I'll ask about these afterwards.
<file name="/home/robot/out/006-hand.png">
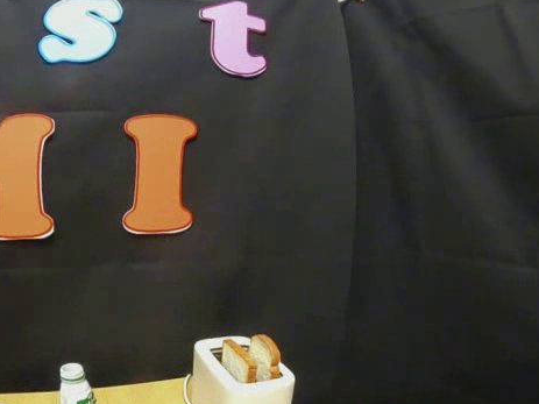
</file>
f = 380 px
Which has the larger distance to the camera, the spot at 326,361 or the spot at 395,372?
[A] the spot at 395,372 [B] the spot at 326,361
[B] the spot at 326,361
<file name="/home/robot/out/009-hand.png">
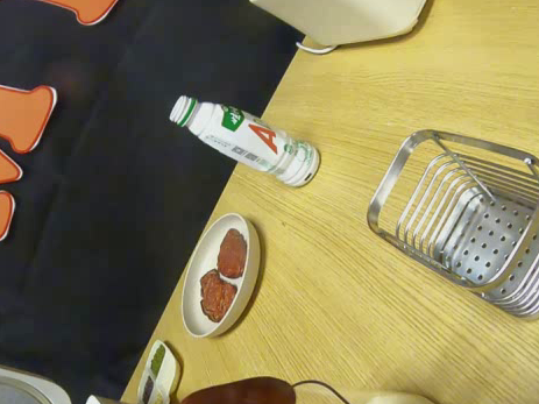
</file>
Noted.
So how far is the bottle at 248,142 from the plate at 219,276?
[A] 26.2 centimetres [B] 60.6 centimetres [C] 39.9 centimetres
[A] 26.2 centimetres
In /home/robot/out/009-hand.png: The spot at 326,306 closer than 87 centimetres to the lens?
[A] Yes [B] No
[A] Yes
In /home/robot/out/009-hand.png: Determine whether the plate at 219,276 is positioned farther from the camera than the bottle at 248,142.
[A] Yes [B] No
[A] Yes
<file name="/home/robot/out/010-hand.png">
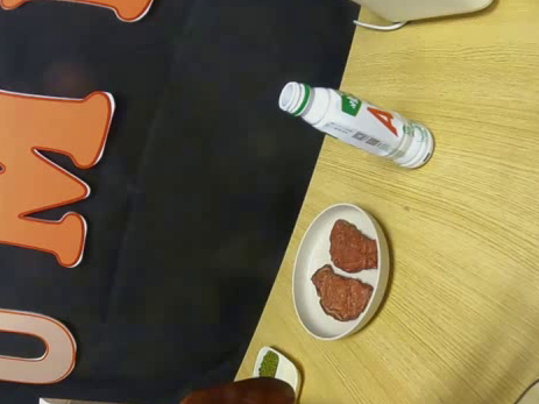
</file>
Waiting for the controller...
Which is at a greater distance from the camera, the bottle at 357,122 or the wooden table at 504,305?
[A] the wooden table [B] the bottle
[B] the bottle
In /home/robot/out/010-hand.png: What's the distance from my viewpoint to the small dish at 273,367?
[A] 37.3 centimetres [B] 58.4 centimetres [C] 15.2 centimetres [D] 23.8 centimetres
[B] 58.4 centimetres
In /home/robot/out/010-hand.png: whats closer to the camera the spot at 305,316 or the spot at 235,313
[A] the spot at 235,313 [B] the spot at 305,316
[B] the spot at 305,316
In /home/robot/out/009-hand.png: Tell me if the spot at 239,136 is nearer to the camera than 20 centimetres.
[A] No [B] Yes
[A] No
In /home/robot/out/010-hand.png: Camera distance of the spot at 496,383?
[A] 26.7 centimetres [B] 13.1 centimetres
[A] 26.7 centimetres
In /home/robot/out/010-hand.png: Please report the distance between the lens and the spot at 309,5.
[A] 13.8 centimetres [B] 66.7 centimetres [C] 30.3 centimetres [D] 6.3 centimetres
[B] 66.7 centimetres
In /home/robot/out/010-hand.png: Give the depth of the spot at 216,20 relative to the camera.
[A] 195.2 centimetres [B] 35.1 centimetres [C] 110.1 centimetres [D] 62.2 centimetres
[D] 62.2 centimetres
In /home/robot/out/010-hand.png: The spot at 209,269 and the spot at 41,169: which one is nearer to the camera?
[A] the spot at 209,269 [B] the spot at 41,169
[B] the spot at 41,169
